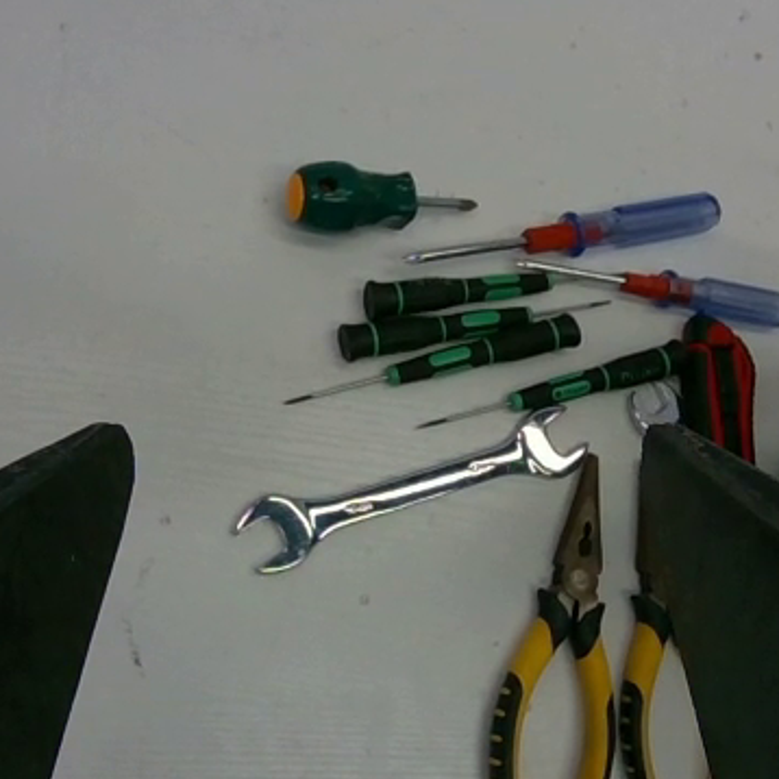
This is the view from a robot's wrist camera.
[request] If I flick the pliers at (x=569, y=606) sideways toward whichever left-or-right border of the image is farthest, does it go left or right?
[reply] left
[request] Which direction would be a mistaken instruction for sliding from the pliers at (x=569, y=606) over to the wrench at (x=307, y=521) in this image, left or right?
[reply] right
